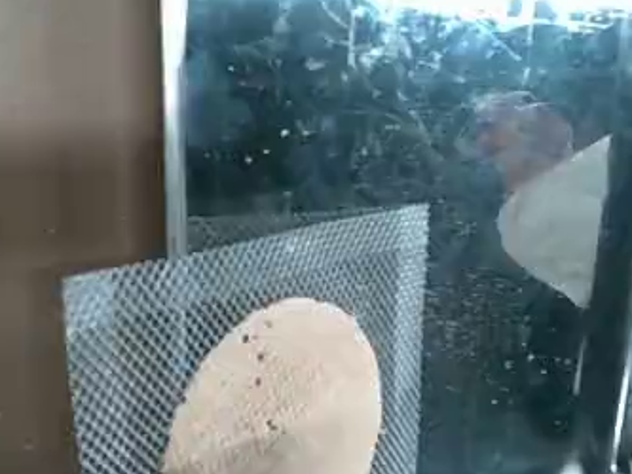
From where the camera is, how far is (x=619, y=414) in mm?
298

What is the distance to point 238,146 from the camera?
0.641 ft

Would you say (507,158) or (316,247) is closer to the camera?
(316,247)

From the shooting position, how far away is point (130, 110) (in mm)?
179

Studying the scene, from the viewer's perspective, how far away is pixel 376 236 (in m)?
0.221

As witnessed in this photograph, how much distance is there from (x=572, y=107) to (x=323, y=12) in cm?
10.0

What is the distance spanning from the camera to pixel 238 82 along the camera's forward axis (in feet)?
0.631

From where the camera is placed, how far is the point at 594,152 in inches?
10.45

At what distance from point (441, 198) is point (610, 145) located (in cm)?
7.4

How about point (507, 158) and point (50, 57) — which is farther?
point (507, 158)

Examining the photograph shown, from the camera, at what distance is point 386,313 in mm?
229

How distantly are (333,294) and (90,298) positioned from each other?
0.078 metres

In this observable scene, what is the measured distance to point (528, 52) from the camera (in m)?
0.241

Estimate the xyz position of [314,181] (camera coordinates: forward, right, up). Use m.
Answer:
(0.210, -0.001, 0.016)

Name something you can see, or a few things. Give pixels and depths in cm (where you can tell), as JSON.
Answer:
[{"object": "square wire mesh", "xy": [124, 383]}, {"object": "round tan disc", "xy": [272, 440], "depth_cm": 19.8}, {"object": "shiny metal tray", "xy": [175, 97], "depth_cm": 18.1}]

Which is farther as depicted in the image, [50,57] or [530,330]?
[530,330]

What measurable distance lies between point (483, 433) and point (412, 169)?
4.06 inches

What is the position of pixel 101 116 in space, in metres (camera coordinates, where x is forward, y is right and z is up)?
(0.176, -0.052, 0.029)
